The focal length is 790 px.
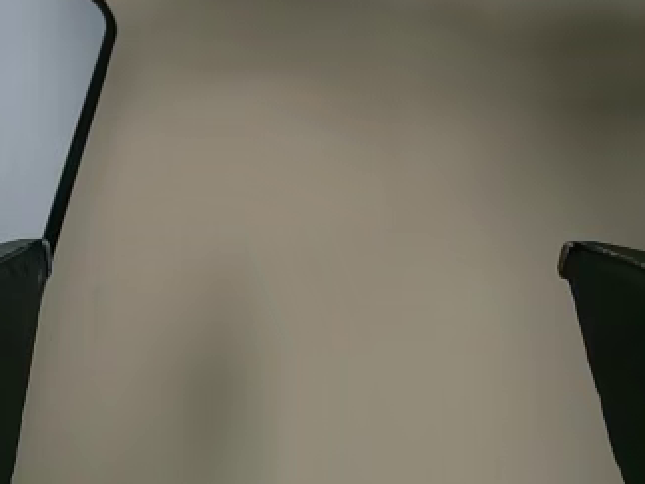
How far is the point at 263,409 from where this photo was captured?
0.20 meters

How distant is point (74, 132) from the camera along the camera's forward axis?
0.752 feet

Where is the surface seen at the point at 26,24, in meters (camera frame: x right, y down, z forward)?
(-0.092, -0.067, 0.233)

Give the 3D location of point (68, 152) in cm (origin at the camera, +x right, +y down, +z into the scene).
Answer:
(-7.4, -2.6, 22.4)

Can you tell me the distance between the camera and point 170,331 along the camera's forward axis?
208 millimetres

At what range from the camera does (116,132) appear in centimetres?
24.7

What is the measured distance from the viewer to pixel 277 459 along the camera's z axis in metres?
0.19

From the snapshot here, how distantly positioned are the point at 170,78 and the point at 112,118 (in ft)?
0.09

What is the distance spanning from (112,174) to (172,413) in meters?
0.08

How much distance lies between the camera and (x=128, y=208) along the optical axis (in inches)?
9.04

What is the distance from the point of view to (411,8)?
30.3 centimetres

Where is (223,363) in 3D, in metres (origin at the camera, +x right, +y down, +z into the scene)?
(-0.026, 0.032, 0.205)

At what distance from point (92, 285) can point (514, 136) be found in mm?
150

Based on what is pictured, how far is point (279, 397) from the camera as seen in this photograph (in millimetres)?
203

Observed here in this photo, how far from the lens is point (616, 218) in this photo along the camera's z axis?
0.26 meters
